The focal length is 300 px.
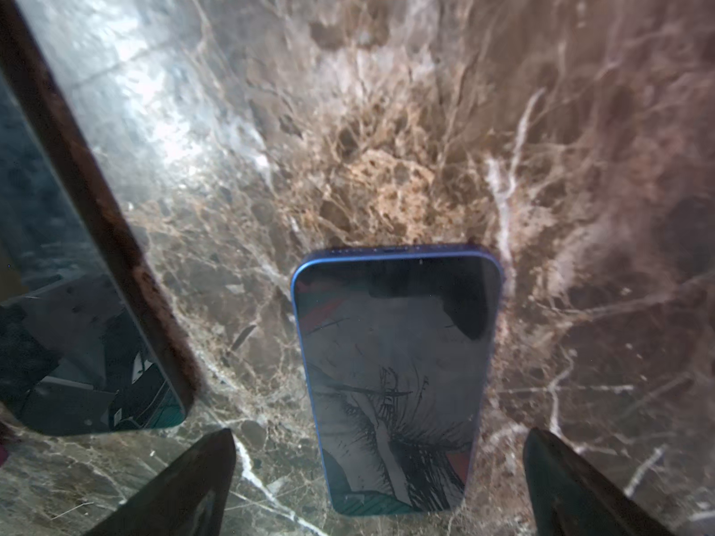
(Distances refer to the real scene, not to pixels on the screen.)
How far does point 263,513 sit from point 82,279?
165 mm

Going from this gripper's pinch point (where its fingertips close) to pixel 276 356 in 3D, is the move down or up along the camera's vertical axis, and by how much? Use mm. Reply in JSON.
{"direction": "up", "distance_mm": 18}

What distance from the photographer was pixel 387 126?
85 mm

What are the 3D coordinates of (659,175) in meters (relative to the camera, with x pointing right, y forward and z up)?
(0.092, 0.087, 0.026)

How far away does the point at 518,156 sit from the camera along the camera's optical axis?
0.284 ft

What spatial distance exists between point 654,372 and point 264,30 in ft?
0.62

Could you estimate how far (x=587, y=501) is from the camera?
6.2cm

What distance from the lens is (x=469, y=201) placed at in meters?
0.09

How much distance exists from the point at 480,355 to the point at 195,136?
0.12 meters

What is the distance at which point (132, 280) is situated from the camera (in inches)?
4.40

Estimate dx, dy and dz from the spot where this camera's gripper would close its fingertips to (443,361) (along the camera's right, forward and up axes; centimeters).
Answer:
(2.8, 2.4, 1.8)

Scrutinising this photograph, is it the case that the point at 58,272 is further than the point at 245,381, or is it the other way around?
the point at 245,381

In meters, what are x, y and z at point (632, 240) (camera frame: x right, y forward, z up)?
(0.093, 0.096, 0.009)

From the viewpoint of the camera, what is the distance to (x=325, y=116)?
0.09 metres

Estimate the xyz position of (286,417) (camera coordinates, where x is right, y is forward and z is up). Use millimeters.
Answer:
(-33, 145, -67)

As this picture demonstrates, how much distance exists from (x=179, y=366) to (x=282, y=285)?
0.06 m

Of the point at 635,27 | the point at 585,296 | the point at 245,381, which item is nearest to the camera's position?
the point at 635,27

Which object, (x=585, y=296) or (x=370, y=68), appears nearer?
(x=370, y=68)

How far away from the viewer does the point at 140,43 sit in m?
0.08

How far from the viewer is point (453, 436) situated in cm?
13.9

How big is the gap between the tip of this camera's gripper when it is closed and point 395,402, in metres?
0.04

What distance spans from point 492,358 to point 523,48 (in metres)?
0.10

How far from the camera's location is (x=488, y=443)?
0.15 m

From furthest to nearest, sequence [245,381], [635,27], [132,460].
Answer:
[132,460] → [245,381] → [635,27]

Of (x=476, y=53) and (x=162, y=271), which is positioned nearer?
(x=476, y=53)

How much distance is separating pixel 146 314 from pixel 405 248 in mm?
98

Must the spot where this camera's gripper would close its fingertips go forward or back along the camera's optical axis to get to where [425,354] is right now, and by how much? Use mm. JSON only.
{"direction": "forward", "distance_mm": 23}
